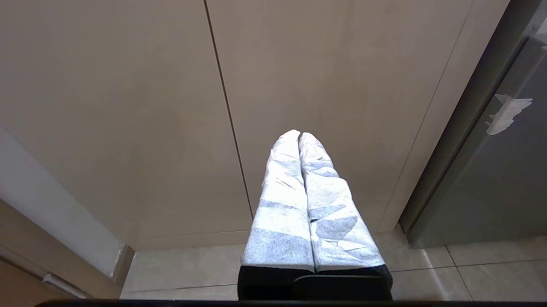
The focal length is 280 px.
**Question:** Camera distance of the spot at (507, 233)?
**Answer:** The camera is 1029 mm from the spot at (507, 233).

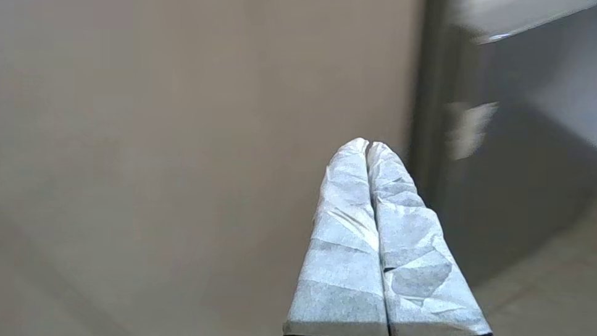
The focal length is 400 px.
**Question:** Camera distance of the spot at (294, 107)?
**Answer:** The camera is 509 mm from the spot at (294, 107).

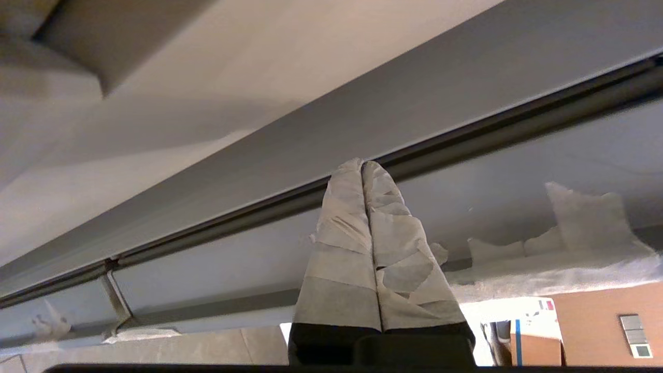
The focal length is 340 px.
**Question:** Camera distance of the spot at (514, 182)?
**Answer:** The camera is 161 mm from the spot at (514, 182).

